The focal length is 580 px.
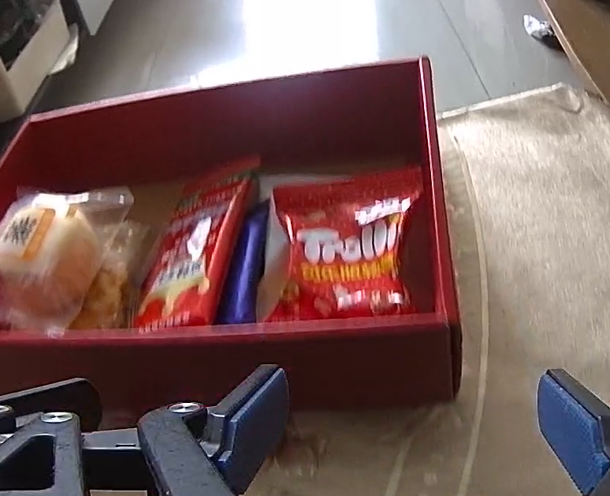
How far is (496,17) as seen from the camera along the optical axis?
1.005 meters

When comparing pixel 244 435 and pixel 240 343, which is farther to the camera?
pixel 240 343

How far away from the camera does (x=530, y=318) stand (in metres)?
0.275

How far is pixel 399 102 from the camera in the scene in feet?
1.108

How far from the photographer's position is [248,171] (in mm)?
342

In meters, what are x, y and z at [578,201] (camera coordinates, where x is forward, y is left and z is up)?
(0.313, -0.156, 0.027)

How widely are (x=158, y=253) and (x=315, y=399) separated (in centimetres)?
13.2

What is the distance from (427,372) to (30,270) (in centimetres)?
19.6

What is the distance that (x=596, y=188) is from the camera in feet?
1.039

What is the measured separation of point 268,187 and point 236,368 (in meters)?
0.130

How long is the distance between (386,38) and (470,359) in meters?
0.864

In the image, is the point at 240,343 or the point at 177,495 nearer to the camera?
the point at 177,495

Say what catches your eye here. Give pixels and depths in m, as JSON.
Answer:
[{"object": "red Trolli bag", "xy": [351, 247], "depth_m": 0.283}, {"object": "wrapped bun", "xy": [40, 254], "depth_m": 0.279}, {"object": "red box", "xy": [198, 356], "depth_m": 0.238}, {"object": "red-and-green packet", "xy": [198, 247], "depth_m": 0.308}, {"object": "purple bar", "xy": [249, 265], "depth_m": 0.296}]

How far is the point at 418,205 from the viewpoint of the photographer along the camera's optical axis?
283mm

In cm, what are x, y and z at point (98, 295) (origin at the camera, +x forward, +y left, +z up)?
(30.4, 11.2, -2.5)

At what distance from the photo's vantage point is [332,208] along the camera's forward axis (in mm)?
299

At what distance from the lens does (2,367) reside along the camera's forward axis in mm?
269

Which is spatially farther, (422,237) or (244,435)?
(422,237)
